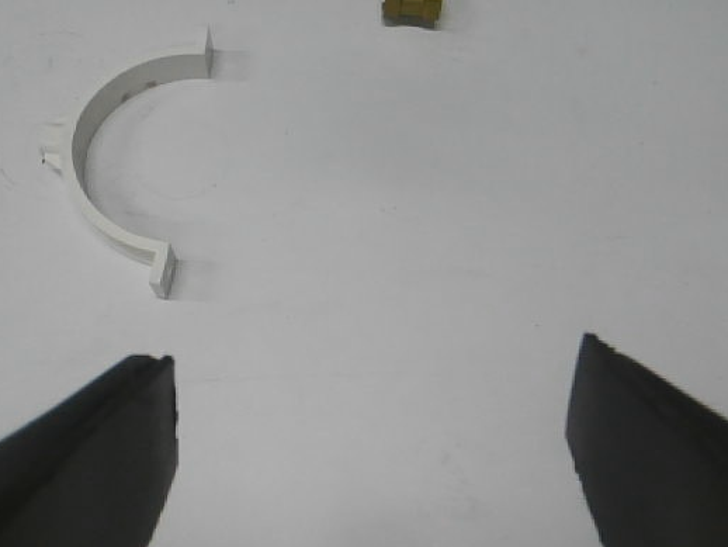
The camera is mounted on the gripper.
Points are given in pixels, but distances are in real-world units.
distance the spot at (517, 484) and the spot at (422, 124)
Approximately 0.193 metres.
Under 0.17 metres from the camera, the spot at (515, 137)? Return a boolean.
False
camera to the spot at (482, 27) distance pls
Approximately 0.411 metres.
